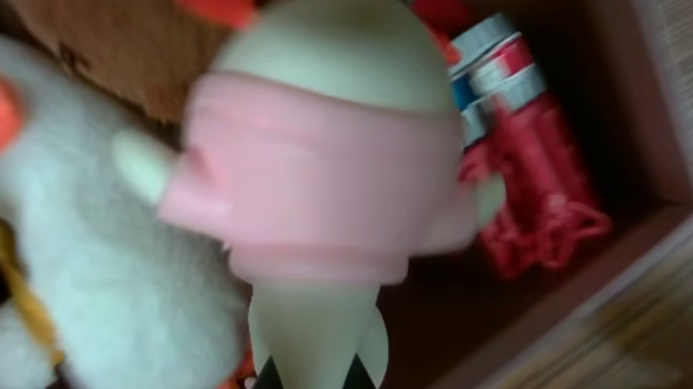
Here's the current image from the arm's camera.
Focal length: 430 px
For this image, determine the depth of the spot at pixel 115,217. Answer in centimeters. About 10 cm.
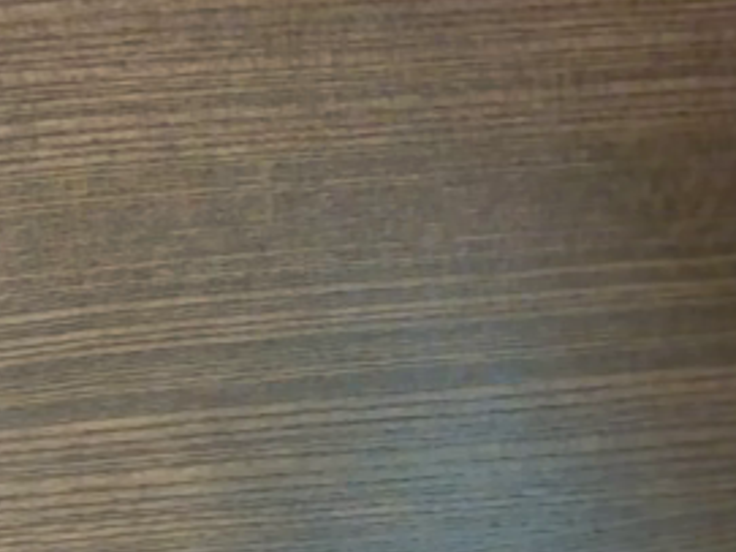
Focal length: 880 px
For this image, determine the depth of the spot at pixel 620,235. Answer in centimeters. About 25 cm.
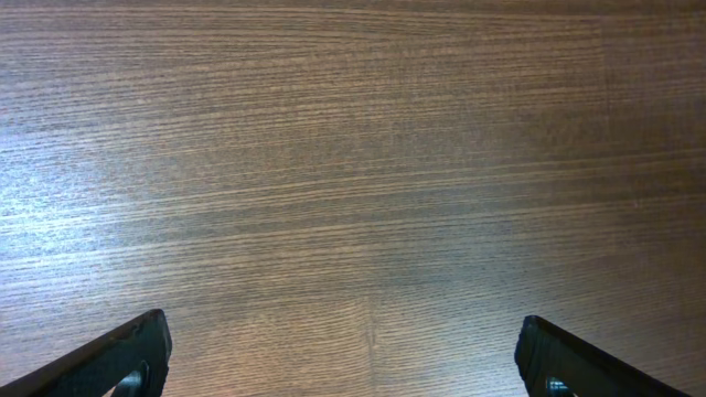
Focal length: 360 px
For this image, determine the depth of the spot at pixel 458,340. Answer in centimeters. About 22 cm.
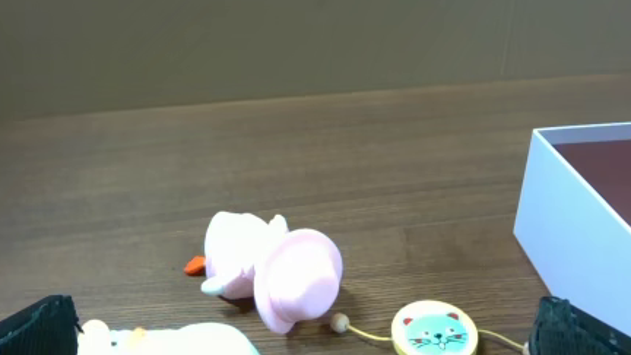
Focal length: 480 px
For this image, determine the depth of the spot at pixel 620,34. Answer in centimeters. About 60 cm.
